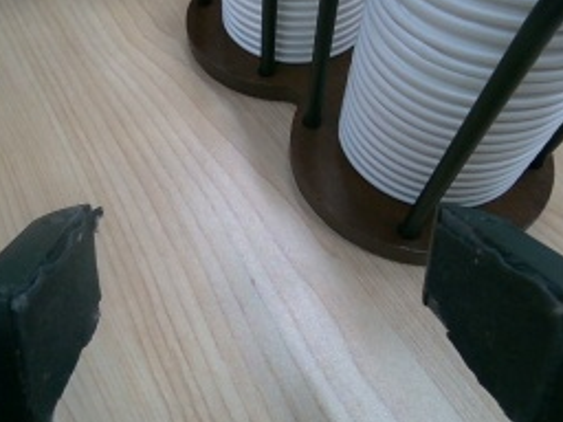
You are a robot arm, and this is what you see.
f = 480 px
How far is the surface at (243, 25) away from the stacks @ (460, 78)?
A) 0.053 m
B) 0.182 m
C) 0.080 m
D) 0.121 m
-> D)
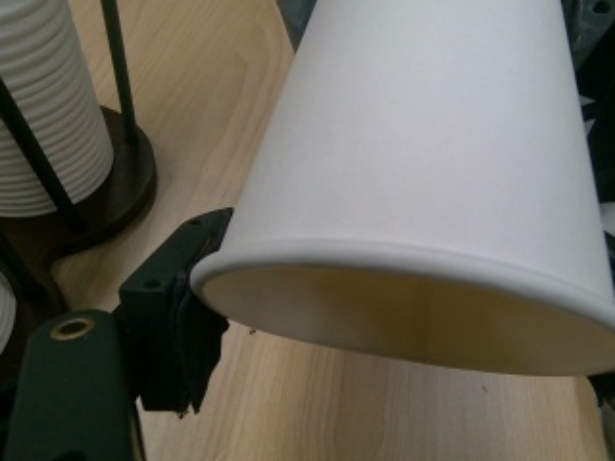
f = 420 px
How far is the surface at (131, 314) away from the cup @ (433, 173)?
A) 0.113 m
B) 0.054 m
C) 0.235 m
D) 0.491 m
-> B)
